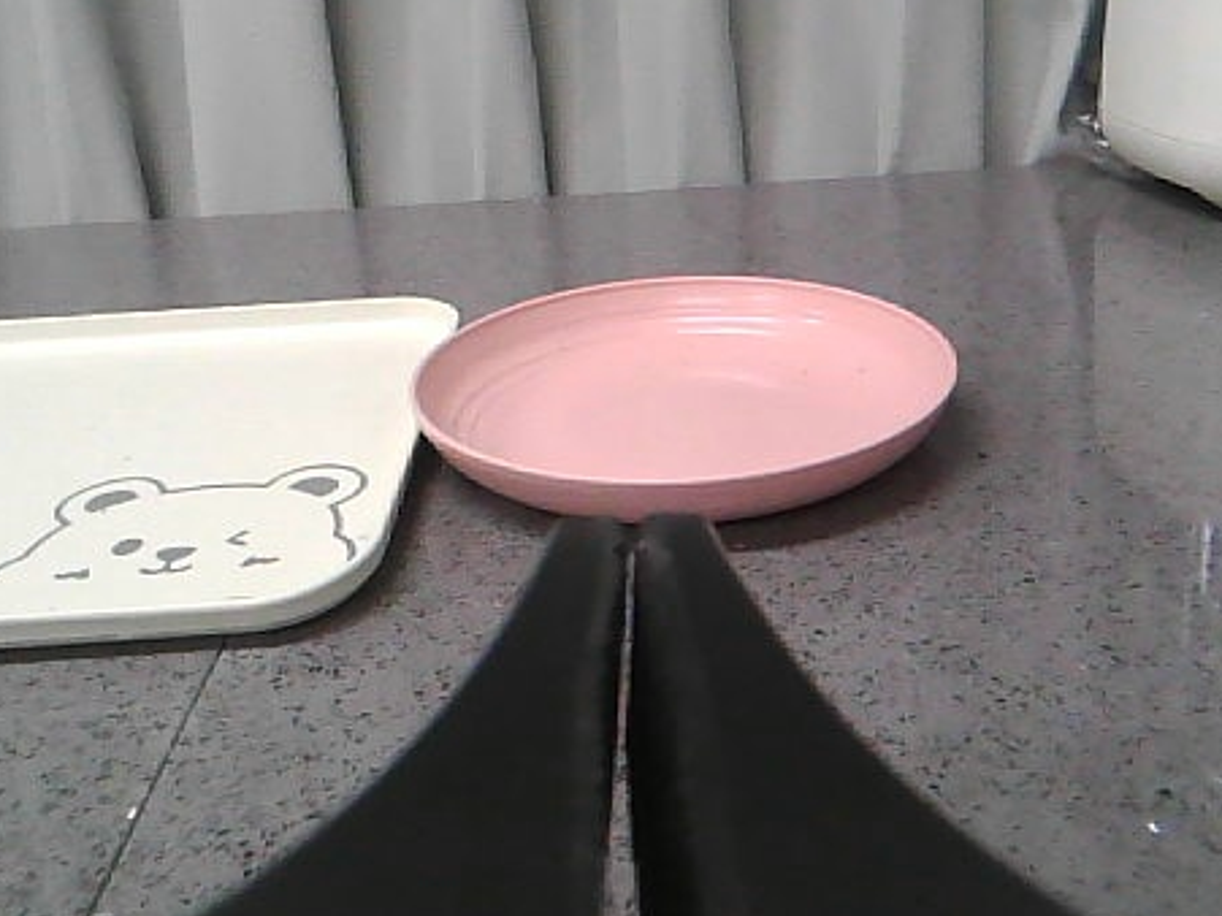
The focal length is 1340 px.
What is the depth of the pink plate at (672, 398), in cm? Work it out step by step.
Actual span ~ 18.5 cm
Opposite edges: (415, 398), (944, 398)
Span in pixels = 944 - 415 = 529 px
Depth = focal length * actual span / span in pixels = 1340 * 18.5 / 529 = 46.9 cm
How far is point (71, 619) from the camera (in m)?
0.38
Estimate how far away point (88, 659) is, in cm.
37.6
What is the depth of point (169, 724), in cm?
34.5
